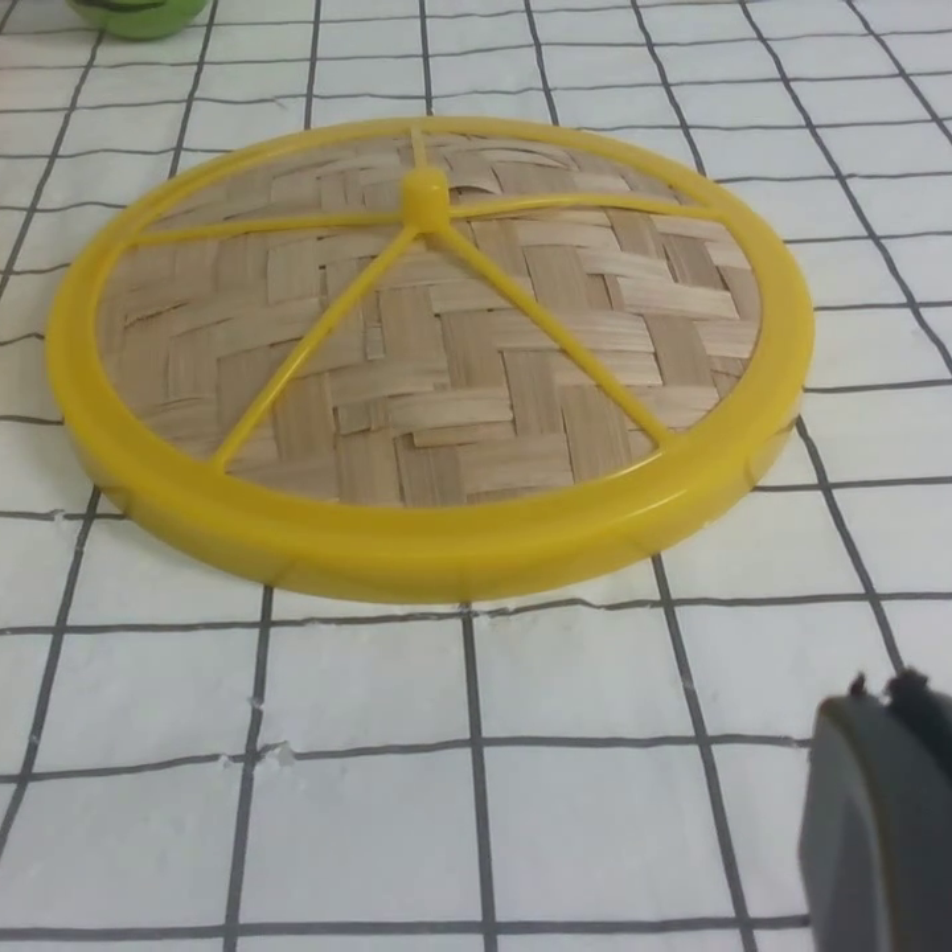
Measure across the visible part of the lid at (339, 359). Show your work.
Real size ≈ 21.1 cm
Edges: (46, 359), (811, 359)
Apparent size = 811 - 46 = 765 px
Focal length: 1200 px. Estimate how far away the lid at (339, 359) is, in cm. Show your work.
Distance = focal length * real size / apparent size = 1200 * 21.1 / 765 = 33.1 cm
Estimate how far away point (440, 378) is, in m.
0.308
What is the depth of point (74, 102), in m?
0.503
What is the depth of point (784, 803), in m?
0.245
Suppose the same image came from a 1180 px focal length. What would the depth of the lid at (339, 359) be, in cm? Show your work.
Distance = focal length * real size / apparent size = 1180 * 21.1 / 765 = 32.5 cm
